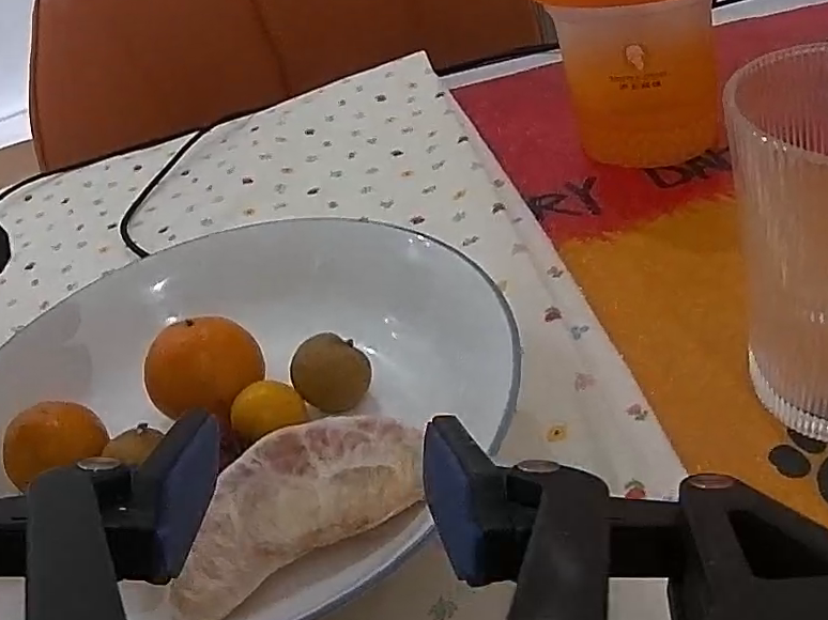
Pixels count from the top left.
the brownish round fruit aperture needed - 1.1in
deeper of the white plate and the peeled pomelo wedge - The white plate
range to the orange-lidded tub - 13.4in
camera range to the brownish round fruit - 10.2in
